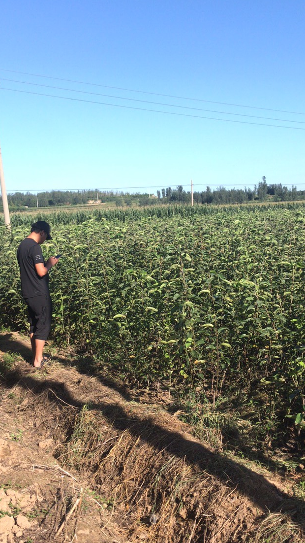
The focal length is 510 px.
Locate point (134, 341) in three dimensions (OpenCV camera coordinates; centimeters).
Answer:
(-20, 76, 559)

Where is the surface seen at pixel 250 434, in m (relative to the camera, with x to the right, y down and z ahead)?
(0.85, 1.42, 4.40)

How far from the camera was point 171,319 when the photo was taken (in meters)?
5.23

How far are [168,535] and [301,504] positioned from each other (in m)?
1.02

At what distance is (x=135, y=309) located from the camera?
5.69m

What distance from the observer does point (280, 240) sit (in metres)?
8.74

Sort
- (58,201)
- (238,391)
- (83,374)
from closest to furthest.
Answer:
(238,391) → (83,374) → (58,201)

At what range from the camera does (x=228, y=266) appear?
6.19 metres

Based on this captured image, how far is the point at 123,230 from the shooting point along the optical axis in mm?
8485

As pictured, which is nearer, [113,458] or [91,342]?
[113,458]

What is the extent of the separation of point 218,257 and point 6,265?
4.04 metres

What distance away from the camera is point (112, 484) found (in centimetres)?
442

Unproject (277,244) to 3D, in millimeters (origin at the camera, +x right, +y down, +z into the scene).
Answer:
(1751, -379, 7287)

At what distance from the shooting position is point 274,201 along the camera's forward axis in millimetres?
55561

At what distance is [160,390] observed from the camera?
5553 millimetres

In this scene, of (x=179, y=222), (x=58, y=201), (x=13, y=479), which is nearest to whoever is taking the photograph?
(x=13, y=479)

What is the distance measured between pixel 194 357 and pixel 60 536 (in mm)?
2031

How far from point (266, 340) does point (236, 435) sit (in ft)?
2.99

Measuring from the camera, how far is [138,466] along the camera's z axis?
4327 mm

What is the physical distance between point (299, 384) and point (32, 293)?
3639mm

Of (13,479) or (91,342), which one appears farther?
(91,342)

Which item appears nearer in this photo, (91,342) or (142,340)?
(142,340)

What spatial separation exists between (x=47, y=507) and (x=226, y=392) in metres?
2.08
